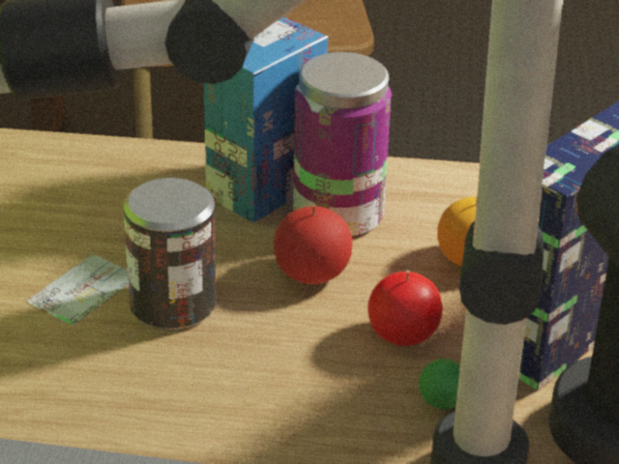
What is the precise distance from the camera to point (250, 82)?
4.291 ft

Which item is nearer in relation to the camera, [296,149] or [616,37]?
[296,149]

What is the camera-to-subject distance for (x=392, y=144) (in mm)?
3213

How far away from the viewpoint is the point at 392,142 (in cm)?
322.0

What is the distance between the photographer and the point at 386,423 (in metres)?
1.177

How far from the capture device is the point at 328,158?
1322 millimetres

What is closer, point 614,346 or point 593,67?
point 614,346

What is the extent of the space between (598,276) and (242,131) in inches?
13.71

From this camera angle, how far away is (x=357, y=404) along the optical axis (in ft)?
3.918

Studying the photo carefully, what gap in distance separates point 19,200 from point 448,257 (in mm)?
408

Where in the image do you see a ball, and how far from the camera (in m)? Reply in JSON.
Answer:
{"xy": [440, 383], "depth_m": 1.167}

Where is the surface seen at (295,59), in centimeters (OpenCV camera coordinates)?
(-1.2, -15.4, 133.6)

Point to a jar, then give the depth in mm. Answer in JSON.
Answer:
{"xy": [342, 137], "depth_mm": 1307}

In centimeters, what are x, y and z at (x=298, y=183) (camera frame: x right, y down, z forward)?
(-1.0, -4.4, 136.4)

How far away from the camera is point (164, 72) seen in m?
3.441

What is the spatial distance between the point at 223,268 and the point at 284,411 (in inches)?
7.66

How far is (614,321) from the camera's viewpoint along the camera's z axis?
42.75 inches

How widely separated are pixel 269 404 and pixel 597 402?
25.6 centimetres

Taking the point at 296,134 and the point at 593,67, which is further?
the point at 593,67
